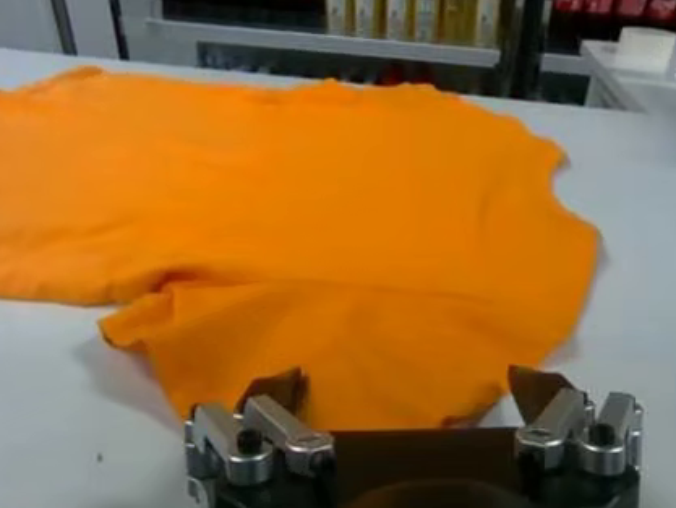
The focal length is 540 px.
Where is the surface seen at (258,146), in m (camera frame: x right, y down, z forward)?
(-0.068, -0.093, 0.478)

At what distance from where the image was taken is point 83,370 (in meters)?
0.25

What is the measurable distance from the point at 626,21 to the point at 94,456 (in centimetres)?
137.1

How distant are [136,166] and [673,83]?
77.3cm

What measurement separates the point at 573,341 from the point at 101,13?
220.7 cm

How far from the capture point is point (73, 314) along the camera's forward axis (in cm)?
28.5

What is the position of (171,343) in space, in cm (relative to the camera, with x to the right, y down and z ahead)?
(-7.3, 4.0, 24.6)

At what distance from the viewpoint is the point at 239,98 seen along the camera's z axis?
59.4 centimetres

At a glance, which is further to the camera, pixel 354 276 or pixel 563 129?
pixel 563 129

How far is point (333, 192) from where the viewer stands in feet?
1.31

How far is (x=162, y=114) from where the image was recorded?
544 mm

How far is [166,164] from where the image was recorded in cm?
43.9

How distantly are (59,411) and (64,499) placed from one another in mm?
45

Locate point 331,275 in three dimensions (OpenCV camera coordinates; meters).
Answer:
(-0.003, 0.012, 0.309)

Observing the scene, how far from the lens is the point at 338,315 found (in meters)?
0.27

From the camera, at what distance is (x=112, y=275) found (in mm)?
309

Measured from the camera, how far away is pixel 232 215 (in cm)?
36.9

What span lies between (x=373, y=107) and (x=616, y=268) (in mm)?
329

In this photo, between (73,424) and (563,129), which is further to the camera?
(563,129)

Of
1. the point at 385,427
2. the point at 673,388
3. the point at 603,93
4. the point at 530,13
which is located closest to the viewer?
the point at 385,427

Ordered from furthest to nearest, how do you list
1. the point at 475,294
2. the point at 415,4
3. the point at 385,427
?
1. the point at 415,4
2. the point at 475,294
3. the point at 385,427

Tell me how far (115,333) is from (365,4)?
1.21 m

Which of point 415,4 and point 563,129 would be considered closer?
point 563,129
